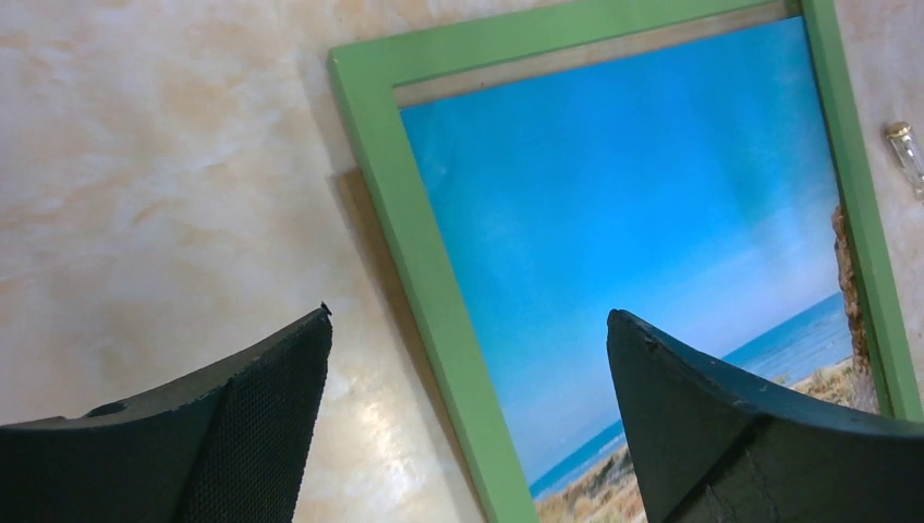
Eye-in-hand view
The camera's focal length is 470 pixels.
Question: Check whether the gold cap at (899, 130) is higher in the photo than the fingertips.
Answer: yes

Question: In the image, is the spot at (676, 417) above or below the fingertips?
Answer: below

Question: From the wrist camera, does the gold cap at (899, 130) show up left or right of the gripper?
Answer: right

